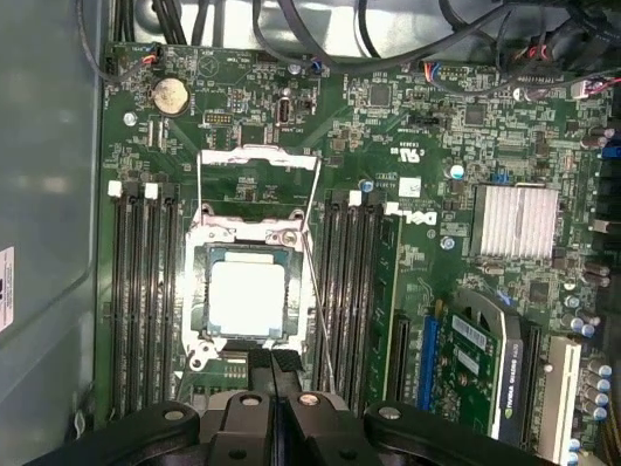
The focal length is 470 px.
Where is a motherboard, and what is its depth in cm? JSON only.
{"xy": [388, 226], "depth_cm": 26.3}
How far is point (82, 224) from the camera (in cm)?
26.0
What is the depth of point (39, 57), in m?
0.191
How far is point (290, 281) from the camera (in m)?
0.283
